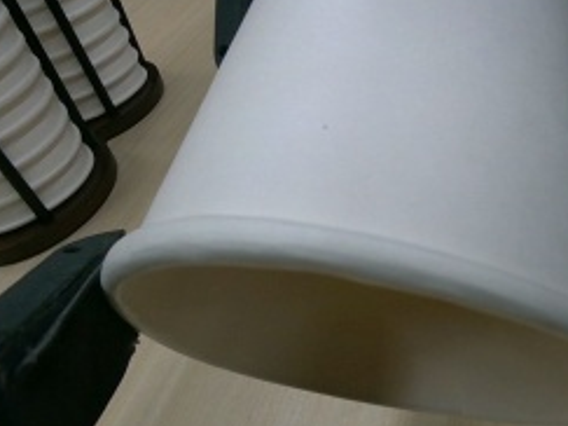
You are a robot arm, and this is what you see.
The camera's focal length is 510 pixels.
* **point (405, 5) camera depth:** 7 centimetres
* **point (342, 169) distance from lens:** 5 centimetres
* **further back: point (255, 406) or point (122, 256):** point (255, 406)
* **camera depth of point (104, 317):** 8 centimetres
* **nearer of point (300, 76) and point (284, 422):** point (300, 76)
